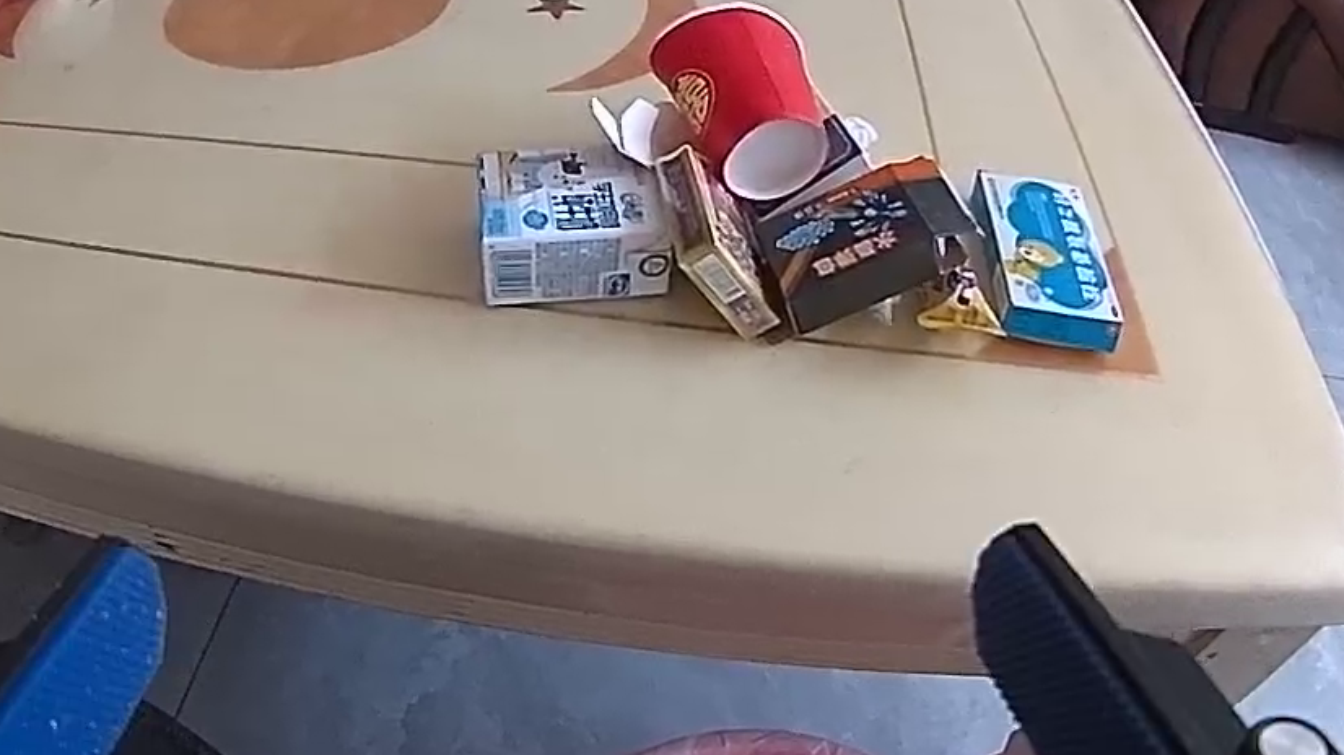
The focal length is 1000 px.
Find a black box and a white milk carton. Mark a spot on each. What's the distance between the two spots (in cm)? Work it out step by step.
Black box: pixel (858, 244), depth ≈ 42.2 cm
White milk carton: pixel (571, 228), depth ≈ 43.2 cm
Gap in the image plane ≈ 12.4 cm
Depth gap = 43.2 - 42.2 = 1.0 cm
Straight-line distance = sqrt(gap in the image plane^2 + depth gap^2) = sqrt(12.4^2 + 1.0^2) = 12.4 cm
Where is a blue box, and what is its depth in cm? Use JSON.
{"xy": [1048, 240], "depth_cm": 46.2}
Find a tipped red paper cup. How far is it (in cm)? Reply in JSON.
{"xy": [734, 90], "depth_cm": 45.3}
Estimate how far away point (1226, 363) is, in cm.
42.9
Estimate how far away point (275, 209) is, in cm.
50.8
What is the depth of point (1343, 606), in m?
0.333
